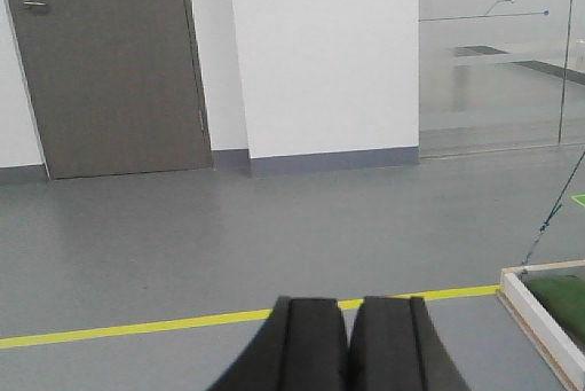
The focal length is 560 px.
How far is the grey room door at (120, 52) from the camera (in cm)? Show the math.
Physical size ~ 90.3 cm
Edge pixels: (23, 66), (195, 42)
Apparent size = sqrt((195 - 23)**2 + (66 - 42)**2) = 174 px
Distance from the camera = focal length * physical size / apparent size = 560 * 90.3 / 174 = 290.6 cm
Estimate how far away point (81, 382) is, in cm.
154.0
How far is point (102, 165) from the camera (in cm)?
326.2
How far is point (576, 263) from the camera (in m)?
1.85
